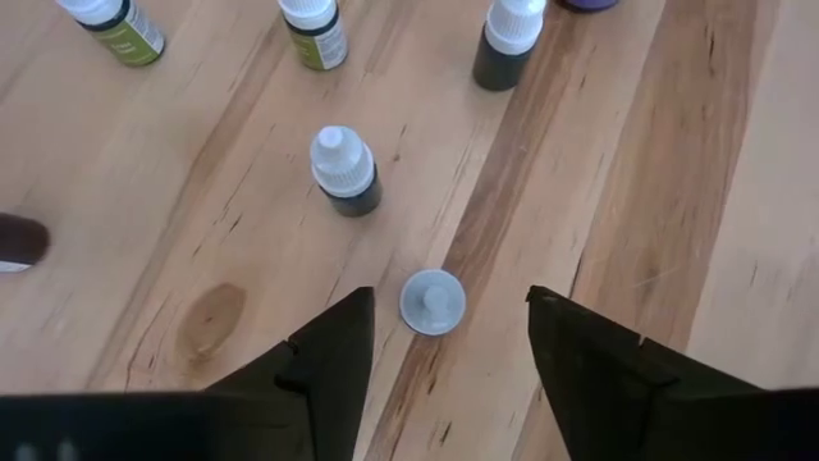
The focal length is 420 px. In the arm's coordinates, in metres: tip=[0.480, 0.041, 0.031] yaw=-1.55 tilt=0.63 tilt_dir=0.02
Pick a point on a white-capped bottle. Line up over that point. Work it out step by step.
White-capped bottle: at (433, 302)
Spot straight below the gripper: (456, 301)
Gap right in the image ≈ -0.006 m
Gap up in the image ≈ -0.001 m
Image right, in the arm's axes = (cos(yaw), sin(yaw)) = (cos(-1.55), sin(-1.55)) = (0.021, -1.000)
Image up, in the arm's axes = (-sin(yaw), cos(yaw)) = (1.000, 0.021)
Move = gap right × image right + gap up × image up = -0.006 × (0.021, -1.000) + (-0.001) × (1.000, 0.021) = (-0.001, 0.006) m
New position = tip + move = (0.480, 0.041) + (-0.001, 0.006) = (0.479, 0.047) m
Length of the move = √((-0.001)² + 0.006²) = 0.006 m
Lined up to begin with (within 0.02 m)? 0.006 < 0.02, so yes
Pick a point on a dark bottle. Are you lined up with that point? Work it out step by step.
Dark bottle: at (346, 167)
Spot straight below the gripper: (456, 301)
Gap right in the image ≈ -0.029 m
Gap up in the image ≈ 0.035 m
Image right, in the arm's axes = (cos(yaw), sin(yaw)) = (cos(-1.55), sin(-1.55)) = (0.021, -1.000)
Image up, in the arm's axes = (-sin(yaw), cos(yaw)) = (1.000, 0.021)
Move = gap right × image right + gap up × image up = -0.029 × (0.021, -1.000) + 0.035 × (1.000, 0.021) = (0.034, 0.030) m
New position = tip + move = (0.480, 0.041) + (0.034, 0.030) = (0.514, 0.071) m
Length of the move = √(0.034² + 0.030²) = 0.045 m
Lined up (within 0.02 m)? 0.045 ≥ 0.02, so no
